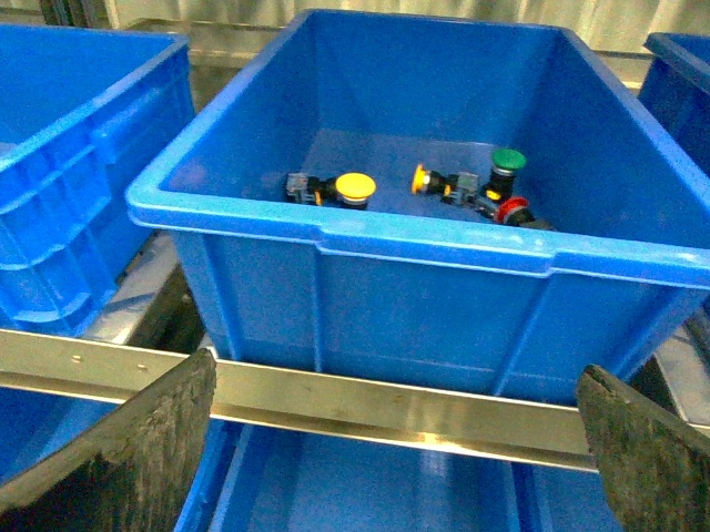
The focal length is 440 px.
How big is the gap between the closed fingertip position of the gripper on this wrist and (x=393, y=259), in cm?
14.7

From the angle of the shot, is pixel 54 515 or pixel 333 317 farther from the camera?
pixel 333 317

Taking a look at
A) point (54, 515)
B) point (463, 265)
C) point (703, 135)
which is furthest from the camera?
point (703, 135)

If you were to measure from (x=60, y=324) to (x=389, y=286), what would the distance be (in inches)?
10.47

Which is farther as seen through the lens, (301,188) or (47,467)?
(301,188)

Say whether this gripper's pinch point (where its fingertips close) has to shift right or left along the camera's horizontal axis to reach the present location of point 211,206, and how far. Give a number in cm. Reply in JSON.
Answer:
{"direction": "left", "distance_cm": 8.5}

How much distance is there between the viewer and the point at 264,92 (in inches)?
16.91

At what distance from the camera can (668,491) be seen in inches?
2.98

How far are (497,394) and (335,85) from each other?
1.642 feet

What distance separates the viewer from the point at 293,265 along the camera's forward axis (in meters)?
0.260

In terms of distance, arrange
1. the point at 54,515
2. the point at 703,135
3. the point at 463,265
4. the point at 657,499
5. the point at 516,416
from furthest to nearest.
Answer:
1. the point at 703,135
2. the point at 516,416
3. the point at 463,265
4. the point at 657,499
5. the point at 54,515

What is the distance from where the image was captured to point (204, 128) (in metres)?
0.313

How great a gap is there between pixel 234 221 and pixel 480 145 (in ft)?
1.721

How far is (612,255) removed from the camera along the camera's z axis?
0.218 meters

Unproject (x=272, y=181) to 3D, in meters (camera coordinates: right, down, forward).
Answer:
(-0.087, -0.098, 0.474)

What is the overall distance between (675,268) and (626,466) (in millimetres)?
174

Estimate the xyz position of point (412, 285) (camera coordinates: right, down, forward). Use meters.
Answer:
(0.034, 0.007, 0.257)

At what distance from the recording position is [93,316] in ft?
1.215

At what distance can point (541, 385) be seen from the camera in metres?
0.317

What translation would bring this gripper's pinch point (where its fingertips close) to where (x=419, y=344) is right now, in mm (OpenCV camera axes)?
(36, 27, 196)

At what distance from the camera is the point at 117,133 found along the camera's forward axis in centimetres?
37.4

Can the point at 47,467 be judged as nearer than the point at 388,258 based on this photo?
Yes

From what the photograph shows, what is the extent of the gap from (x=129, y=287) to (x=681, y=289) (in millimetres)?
412

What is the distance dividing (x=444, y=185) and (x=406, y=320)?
303 mm

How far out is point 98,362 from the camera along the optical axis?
34.4cm

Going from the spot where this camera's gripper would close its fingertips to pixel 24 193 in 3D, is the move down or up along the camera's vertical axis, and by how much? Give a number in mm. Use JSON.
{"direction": "up", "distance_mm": 75}

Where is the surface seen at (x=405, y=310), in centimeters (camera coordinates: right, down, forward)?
(3.2, 2.4, 27.5)
